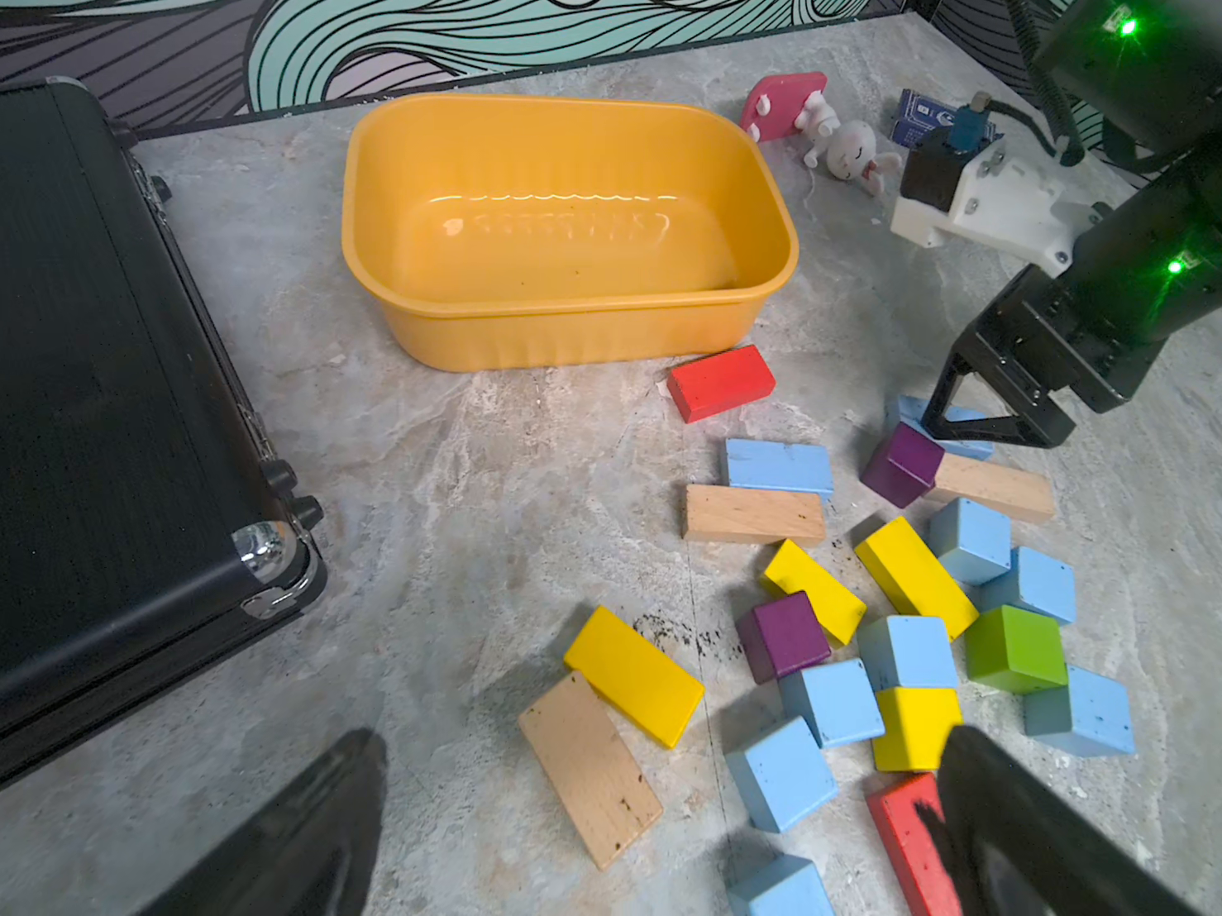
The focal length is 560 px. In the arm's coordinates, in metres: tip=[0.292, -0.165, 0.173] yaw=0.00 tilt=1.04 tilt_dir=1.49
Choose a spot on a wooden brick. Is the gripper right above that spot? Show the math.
Wooden brick: pixel (585, 759)
Spot straight below the gripper: (608, 777)
Offset right in the image ≈ -0.009 m
Offset up in the image ≈ 0.006 m
Image right, in the arm's axes = (cos(yaw), sin(yaw)) = (cos(0.00), sin(0.00)) = (1.000, 0.000)
Image up, in the arm's axes = (-sin(yaw), cos(yaw)) = (0.000, 1.000)
Move = offset right · image right + offset up · image up = -0.009 · (1.000, 0.000) + 0.006 · (0.000, 1.000) = (-0.009, 0.006) m
Goal = tip + move = (0.292, -0.165) + (-0.009, 0.006) = (0.283, -0.159) m
Length of the move = √((-0.009)² + 0.006²) = 0.011 m
Lined up (within 0.02 m)? 0.011 < 0.02, so yes
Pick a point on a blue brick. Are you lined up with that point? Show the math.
Blue brick: pixel (784, 780)
Spot straight below the gripper: (608, 777)
Offset right in the image ≈ 0.070 m
Offset up in the image ≈ 0.000 m
Image right, in the arm's axes = (cos(yaw), sin(yaw)) = (cos(0.00), sin(0.00)) = (1.000, 0.000)
Image up, in the arm's axes = (-sin(yaw), cos(yaw)) = (0.000, 1.000)
Move = offset right · image right + offset up · image up = 0.070 · (1.000, 0.000) + 0.000 · (0.000, 1.000) = (0.070, 0.000) m
Goal = tip + move = (0.292, -0.165) + (0.070, 0.000) = (0.362, -0.165) m
Length of the move = √(0.070² + 0.000²) = 0.070 m
Lined up (within 0.02 m)? 0.070 ≥ 0.02, so no
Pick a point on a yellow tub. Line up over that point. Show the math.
Yellow tub: pixel (558, 231)
Spot straight below the gripper: (608, 777)
Offset right in the image ≈ -0.049 m
Offset up in the image ≈ 0.305 m
Image right, in the arm's axes = (cos(yaw), sin(yaw)) = (cos(0.00), sin(0.00)) = (1.000, 0.000)
Image up, in the arm's axes = (-sin(yaw), cos(yaw)) = (0.000, 1.000)
Move = offset right · image right + offset up · image up = -0.049 · (1.000, 0.000) + 0.305 · (0.000, 1.000) = (-0.049, 0.305) m
Goal = tip + move = (0.292, -0.165) + (-0.049, 0.305) = (0.243, 0.140) m
Length of the move = √((-0.049)² + 0.305²) = 0.309 m
Lined up already (within 0.02 m)? 0.309 ≥ 0.02, so no
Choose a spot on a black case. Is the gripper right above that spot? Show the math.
Black case: pixel (78, 466)
Spot straight below the gripper: (608, 777)
Offset right in the image ≈ -0.199 m
Offset up in the image ≈ 0.089 m
Image right, in the arm's axes = (cos(yaw), sin(yaw)) = (cos(0.00), sin(0.00)) = (1.000, 0.000)
Image up, in the arm's axes = (-sin(yaw), cos(yaw)) = (0.000, 1.000)
Move = offset right · image right + offset up · image up = -0.199 · (1.000, 0.000) + 0.089 · (0.000, 1.000) = (-0.199, 0.089) m
Goal = tip + move = (0.292, -0.165) + (-0.199, 0.089) = (0.093, -0.076) m
Length of the move = √((-0.199)² + 0.089²) = 0.218 m
Lined up (within 0.02 m)? 0.218 ≥ 0.02, so no
